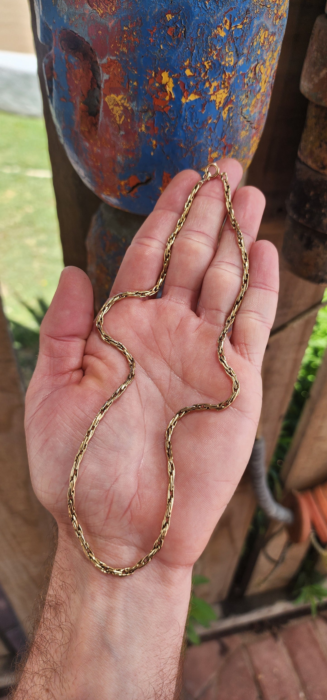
The camera depth at the gold chain necklace @ (132, 373) is 0.27 m.
